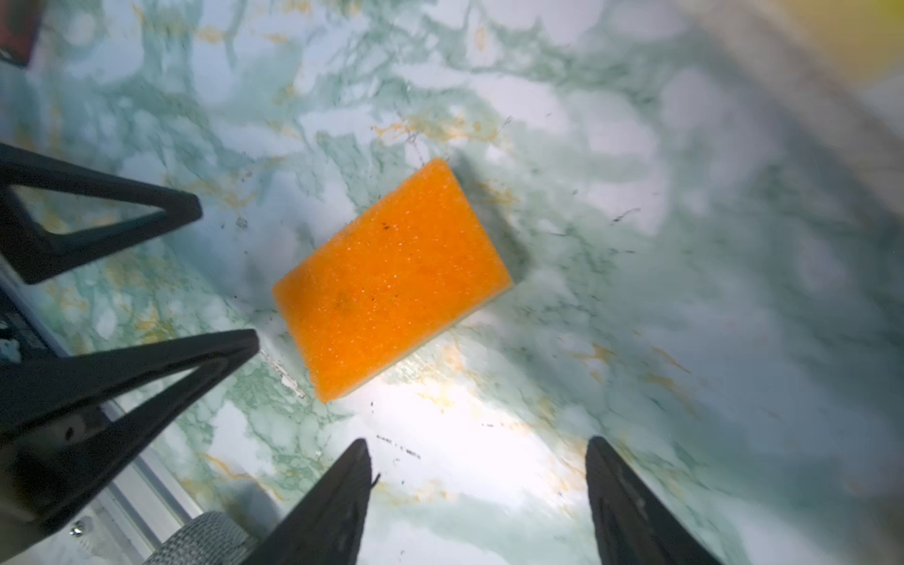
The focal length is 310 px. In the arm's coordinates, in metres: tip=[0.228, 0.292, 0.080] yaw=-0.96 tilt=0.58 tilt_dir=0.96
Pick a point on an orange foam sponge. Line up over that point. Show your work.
Orange foam sponge: at (409, 267)
Going straight down, the gripper lands at: (503, 389)
Error right in the picture ≈ -0.043 m
Error up in the picture ≈ 0.058 m
Picture right, in the arm's axes = (cos(yaw), sin(yaw)) = (cos(-0.96), sin(-0.96)) = (0.574, -0.819)
Picture up, in the arm's axes = (-sin(yaw), cos(yaw)) = (0.819, 0.574)
Move = error right × picture right + error up × picture up = -0.043 × (0.574, -0.819) + 0.058 × (0.819, 0.574) = (0.023, 0.069) m
New position = tip + move = (0.228, 0.292) + (0.023, 0.069) = (0.251, 0.361) m
Length of the move = √(0.023² + 0.069²) = 0.073 m
Lined up before moving (within 0.02 m)? 0.073 ≥ 0.02, so no
